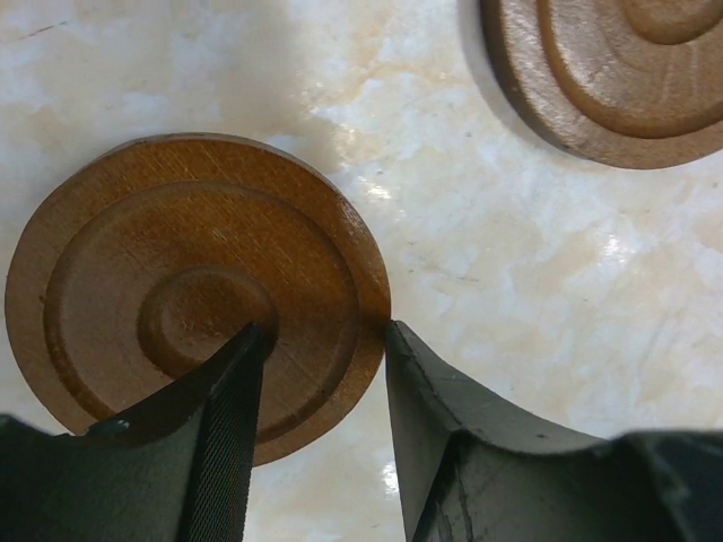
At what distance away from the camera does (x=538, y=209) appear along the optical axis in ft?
0.530

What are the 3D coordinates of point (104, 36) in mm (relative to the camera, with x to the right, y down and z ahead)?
(-63, -58, 115)

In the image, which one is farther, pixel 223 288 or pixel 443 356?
pixel 443 356

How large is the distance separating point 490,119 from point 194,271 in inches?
3.81

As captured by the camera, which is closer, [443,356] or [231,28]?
[231,28]

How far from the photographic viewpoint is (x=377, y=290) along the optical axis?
0.149 metres

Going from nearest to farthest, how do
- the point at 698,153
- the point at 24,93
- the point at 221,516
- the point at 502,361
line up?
the point at 221,516 < the point at 24,93 < the point at 698,153 < the point at 502,361

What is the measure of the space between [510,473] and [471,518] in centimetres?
1.7

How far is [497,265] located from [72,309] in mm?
132

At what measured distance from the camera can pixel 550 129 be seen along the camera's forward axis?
0.141 metres

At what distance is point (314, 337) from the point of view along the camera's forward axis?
0.496ft

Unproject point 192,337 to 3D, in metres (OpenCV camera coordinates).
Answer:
(-0.051, 0.020, 0.144)

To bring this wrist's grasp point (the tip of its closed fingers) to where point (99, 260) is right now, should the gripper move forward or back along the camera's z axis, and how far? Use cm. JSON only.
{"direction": "back", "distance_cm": 2.2}

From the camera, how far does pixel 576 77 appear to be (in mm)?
137

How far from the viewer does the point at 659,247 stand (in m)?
0.179

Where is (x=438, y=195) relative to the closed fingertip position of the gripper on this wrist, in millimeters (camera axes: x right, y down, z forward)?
(35, -42, 3)

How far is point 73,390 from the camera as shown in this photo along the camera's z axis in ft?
0.454

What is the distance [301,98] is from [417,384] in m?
0.082

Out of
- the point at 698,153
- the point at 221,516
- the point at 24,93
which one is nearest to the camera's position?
the point at 221,516

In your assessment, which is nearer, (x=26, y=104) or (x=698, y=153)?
(x=26, y=104)

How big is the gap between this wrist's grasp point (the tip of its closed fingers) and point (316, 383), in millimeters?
19

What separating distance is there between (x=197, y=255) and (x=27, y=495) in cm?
10.5

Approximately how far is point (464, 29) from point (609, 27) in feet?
0.127

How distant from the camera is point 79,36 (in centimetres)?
11.3

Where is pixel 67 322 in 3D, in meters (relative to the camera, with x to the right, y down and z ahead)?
(-0.083, 0.015, 0.131)

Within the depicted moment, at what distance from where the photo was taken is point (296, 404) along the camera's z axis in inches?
6.24

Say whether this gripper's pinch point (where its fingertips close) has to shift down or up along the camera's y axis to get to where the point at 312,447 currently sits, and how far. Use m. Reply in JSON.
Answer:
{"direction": "down", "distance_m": 0.046}
